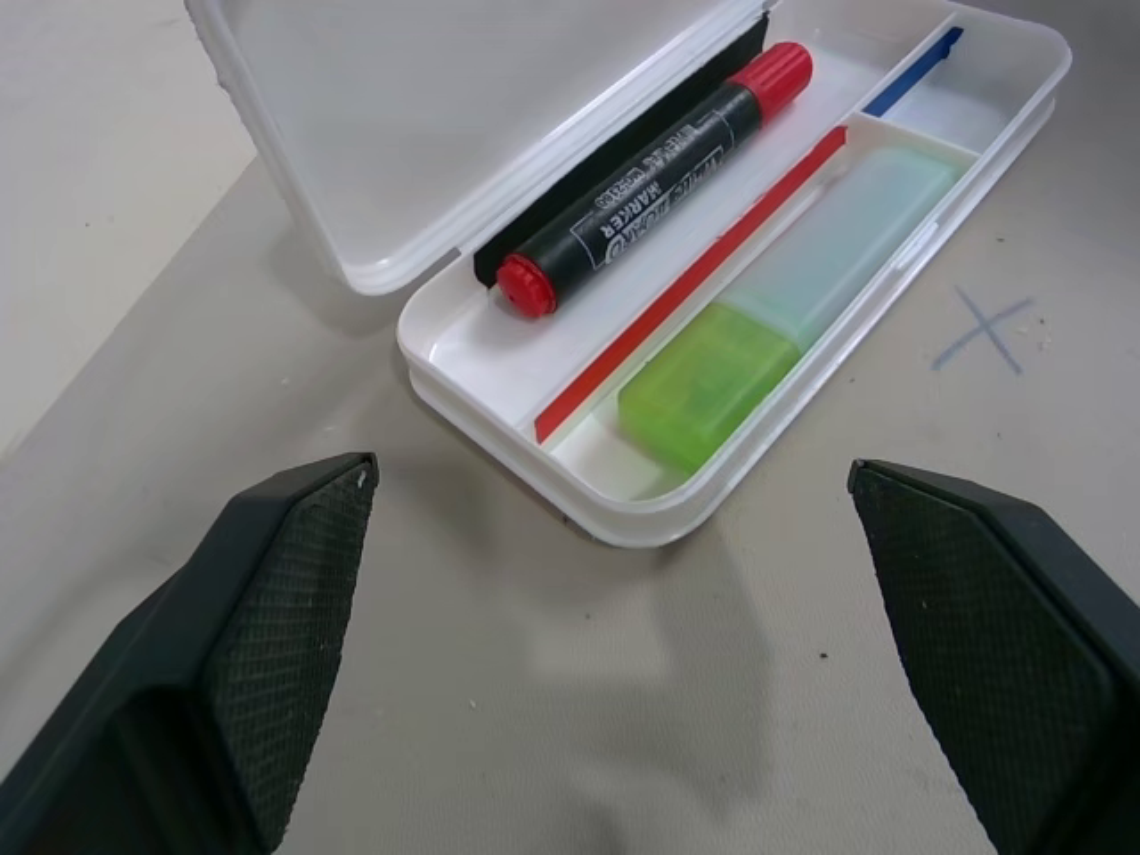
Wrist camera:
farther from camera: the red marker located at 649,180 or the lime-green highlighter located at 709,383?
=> The red marker, by depth.
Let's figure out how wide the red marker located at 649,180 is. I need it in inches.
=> The red marker located at 649,180: about 0.7 in.
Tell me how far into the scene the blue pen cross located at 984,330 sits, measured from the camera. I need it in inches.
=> About 6.6 in.
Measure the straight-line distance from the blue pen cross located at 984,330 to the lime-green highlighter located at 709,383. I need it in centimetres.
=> approx 7.1 cm
